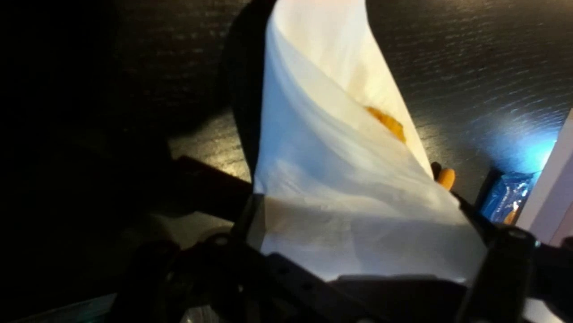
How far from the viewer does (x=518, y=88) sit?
235 millimetres

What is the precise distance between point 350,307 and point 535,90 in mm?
260

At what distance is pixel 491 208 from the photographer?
11.15 inches

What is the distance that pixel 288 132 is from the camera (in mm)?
142

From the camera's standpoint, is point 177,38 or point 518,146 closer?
point 177,38

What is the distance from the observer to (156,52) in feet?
0.35

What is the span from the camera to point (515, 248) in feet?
0.34

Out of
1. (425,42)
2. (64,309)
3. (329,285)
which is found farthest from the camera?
(425,42)

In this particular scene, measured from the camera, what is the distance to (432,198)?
0.466 ft

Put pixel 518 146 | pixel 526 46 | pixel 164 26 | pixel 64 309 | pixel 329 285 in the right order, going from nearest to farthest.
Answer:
pixel 329 285
pixel 164 26
pixel 64 309
pixel 526 46
pixel 518 146

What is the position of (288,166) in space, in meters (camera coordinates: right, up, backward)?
(0.000, -0.002, -0.149)

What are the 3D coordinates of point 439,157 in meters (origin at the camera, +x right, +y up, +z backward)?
(0.102, 0.004, -0.223)

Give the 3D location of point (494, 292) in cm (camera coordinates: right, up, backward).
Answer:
(5.0, -3.1, -7.9)

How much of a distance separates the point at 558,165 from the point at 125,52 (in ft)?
6.27

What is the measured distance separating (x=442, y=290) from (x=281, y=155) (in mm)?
82

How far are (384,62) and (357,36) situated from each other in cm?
2.1

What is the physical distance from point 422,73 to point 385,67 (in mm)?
33

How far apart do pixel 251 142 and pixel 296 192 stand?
3.2 cm

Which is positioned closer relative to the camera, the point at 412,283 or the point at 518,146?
the point at 412,283

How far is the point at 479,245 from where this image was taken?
127mm

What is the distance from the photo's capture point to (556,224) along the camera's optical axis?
1.54m

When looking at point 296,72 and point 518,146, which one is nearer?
point 296,72

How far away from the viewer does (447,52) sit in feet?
0.59
